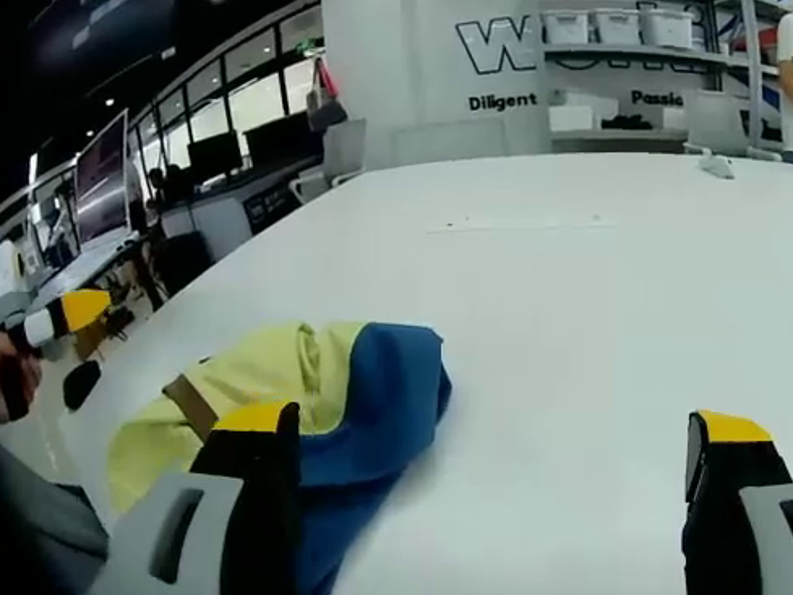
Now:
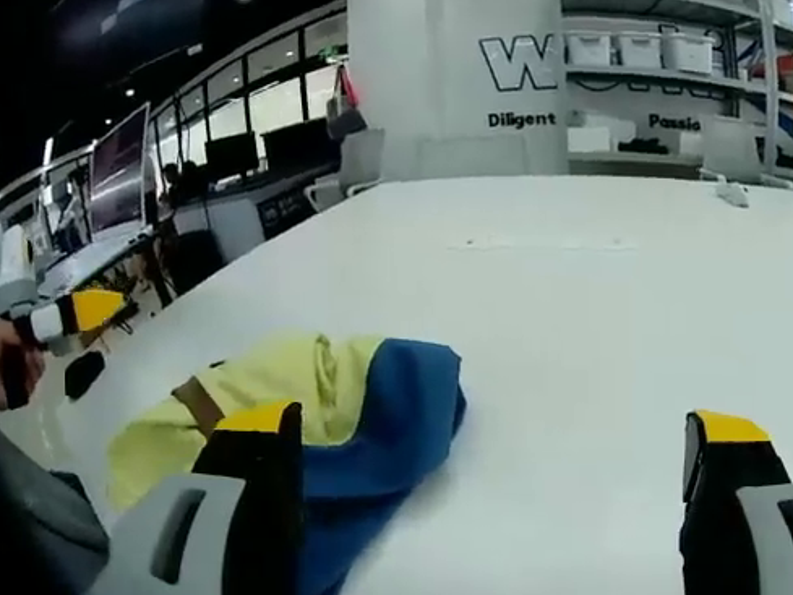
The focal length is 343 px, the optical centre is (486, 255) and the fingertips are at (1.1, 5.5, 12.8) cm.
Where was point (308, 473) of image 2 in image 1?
[303, 467]
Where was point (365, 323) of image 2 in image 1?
[347, 310]
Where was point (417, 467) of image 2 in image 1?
[403, 451]
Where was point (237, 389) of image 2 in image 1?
[224, 384]
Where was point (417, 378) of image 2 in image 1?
[399, 362]
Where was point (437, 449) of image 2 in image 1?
[422, 433]
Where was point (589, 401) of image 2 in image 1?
[574, 379]
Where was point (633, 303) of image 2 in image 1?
[615, 279]
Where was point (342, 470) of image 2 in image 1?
[330, 458]
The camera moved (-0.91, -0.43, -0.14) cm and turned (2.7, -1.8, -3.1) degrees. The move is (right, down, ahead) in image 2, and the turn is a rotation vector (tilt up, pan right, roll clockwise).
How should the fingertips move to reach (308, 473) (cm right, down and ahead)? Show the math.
Match in image 1: (303, 467)
Lens distortion: too large to triangulate
Depth by eye: about 14.8 cm
Right of the camera: about -10.2 cm
Down from the camera: about 12.5 cm
From the fingertips = (right, down, depth) - fingertips = (-10.2, 12.5, 14.8) - (1.1, 5.5, 12.8) = (-11.3, 7.0, 2.0) cm
Would closing now pinch that exact spot? no
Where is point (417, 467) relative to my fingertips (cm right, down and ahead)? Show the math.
Match in image 1: (403, 451)
Lens distortion: too large to triangulate
Depth by eye: about 16.4 cm
Right of the camera: about -3.9 cm
Down from the camera: about 12.0 cm
From the fingertips = (right, down, depth) - fingertips = (-3.9, 12.0, 16.4) - (1.1, 5.5, 12.8) = (-5.0, 6.5, 3.6) cm
Would closing now pinch that exact spot? no
